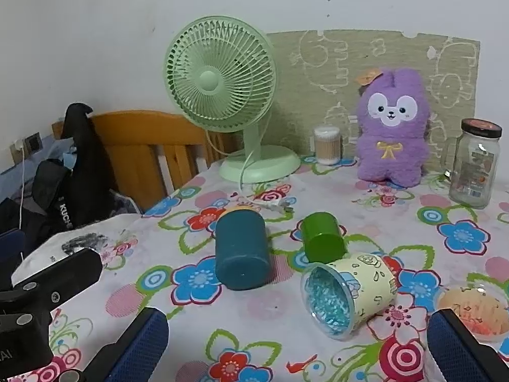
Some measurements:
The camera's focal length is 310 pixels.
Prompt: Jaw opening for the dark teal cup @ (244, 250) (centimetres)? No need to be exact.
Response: 6cm.

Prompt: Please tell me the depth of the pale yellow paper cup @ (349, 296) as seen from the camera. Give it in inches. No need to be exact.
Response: 10in.

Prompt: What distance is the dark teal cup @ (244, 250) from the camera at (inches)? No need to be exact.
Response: 13in.

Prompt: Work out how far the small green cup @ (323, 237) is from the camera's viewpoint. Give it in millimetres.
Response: 368mm.

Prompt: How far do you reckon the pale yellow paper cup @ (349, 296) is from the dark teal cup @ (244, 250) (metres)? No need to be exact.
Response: 0.13m.

